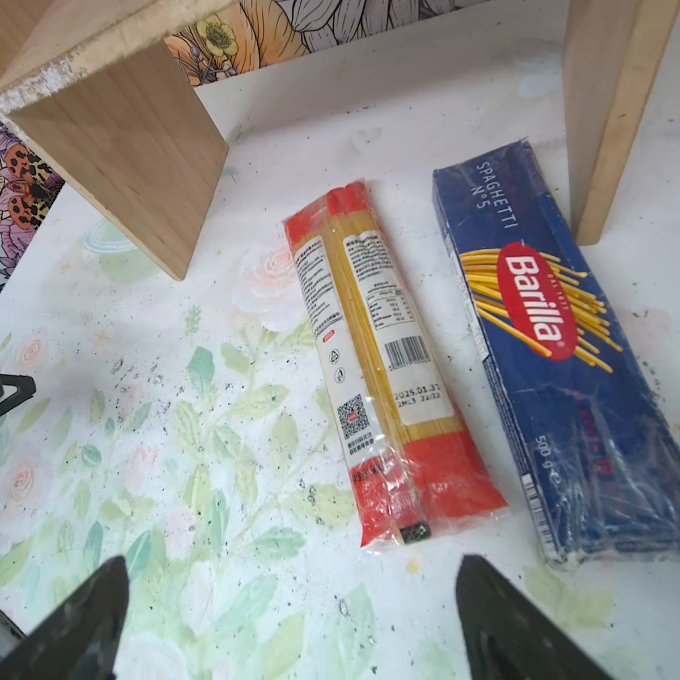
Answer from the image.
Figure out the length of the dark blue pack. No need to be exact. 259 millimetres
depth of the dark blue pack
No need to be exact. 182 millimetres
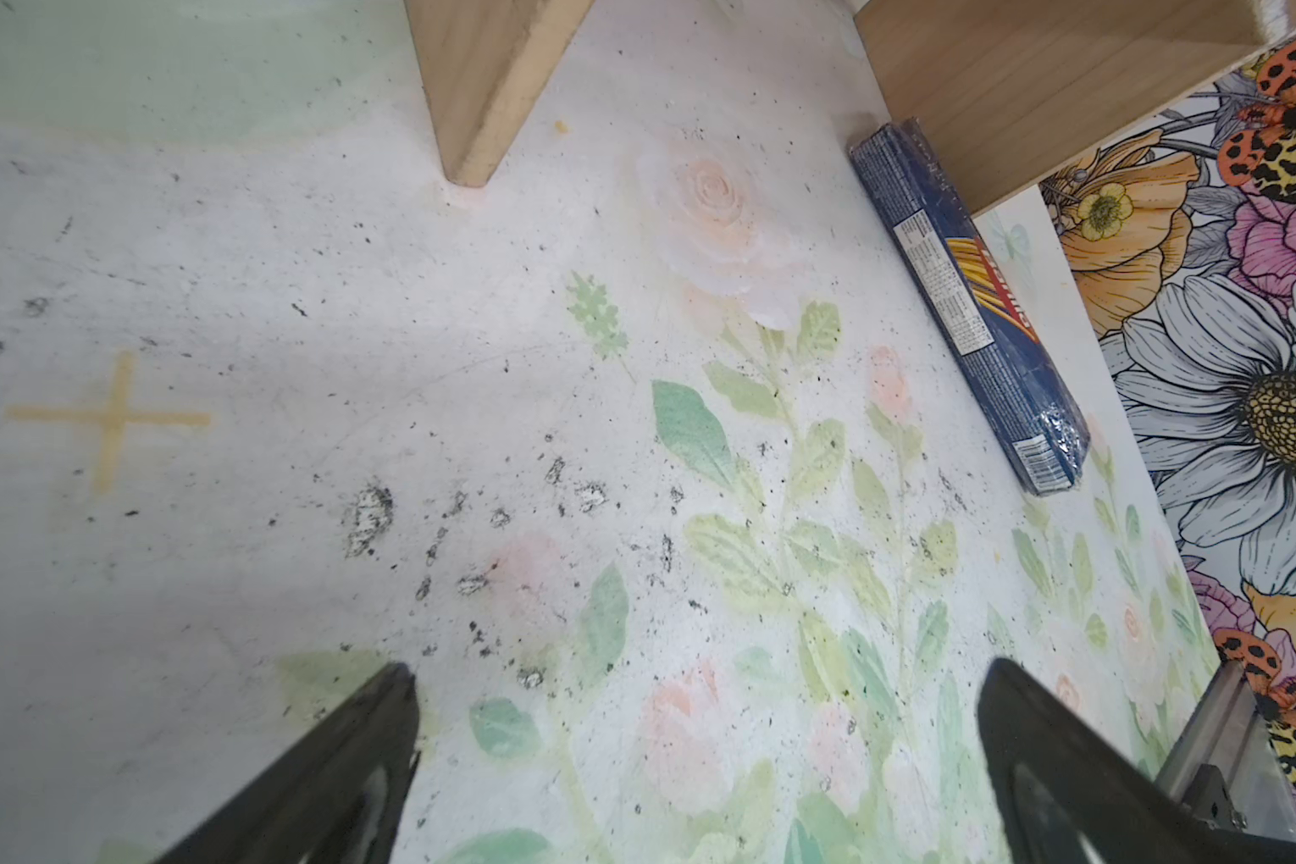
Figure out the length of the dark blue Barilla pack. No need to be exact. 265 millimetres
depth of the dark blue Barilla pack
No need to be exact. 391 millimetres
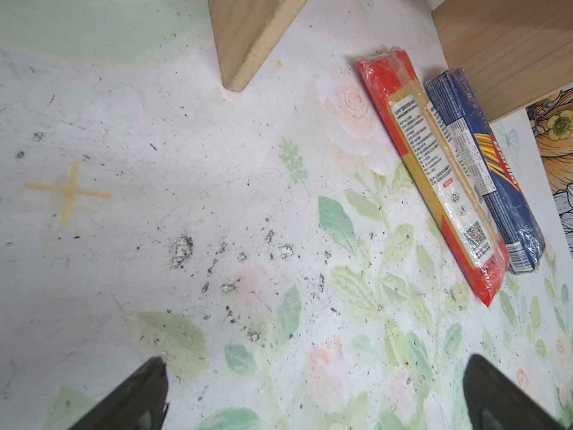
Figure out the length of the red-ended pack. No need to be exact. 277 millimetres
depth of the slimmer blue-ended bag
No need to be exact. 386 millimetres
